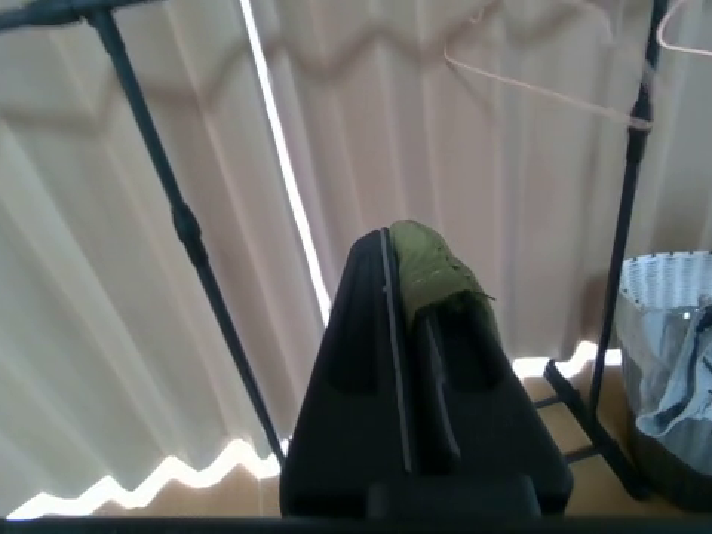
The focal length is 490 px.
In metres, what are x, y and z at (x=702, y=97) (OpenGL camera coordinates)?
(0.697, 0.342, -0.973)

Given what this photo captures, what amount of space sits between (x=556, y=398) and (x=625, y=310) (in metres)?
0.42

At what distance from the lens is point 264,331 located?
110.9 centimetres

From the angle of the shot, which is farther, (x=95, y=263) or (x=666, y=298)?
(x=666, y=298)

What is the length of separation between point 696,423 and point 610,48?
0.68 metres

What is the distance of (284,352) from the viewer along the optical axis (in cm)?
116.7

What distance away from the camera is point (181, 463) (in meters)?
1.29

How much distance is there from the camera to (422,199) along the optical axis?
970 millimetres

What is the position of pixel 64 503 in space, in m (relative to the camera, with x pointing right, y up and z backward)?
(-0.773, -0.628, -1.284)

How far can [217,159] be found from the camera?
2.851ft

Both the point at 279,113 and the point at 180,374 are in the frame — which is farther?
the point at 180,374

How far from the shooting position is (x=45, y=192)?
77.5cm

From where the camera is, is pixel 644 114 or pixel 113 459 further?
pixel 113 459

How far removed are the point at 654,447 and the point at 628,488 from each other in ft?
0.46

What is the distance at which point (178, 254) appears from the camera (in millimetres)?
916

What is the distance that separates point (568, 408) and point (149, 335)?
103.8cm

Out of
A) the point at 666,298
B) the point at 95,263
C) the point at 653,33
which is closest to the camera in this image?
the point at 653,33

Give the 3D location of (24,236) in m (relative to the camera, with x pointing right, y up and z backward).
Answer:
(-0.587, 0.054, -0.857)

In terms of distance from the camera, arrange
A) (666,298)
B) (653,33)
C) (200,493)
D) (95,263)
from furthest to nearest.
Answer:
(200,493) → (666,298) → (95,263) → (653,33)

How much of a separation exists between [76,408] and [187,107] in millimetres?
742

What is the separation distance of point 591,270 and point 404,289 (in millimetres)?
1218

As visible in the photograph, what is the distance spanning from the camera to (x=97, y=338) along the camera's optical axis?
40.06 inches

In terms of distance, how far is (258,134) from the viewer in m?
0.81
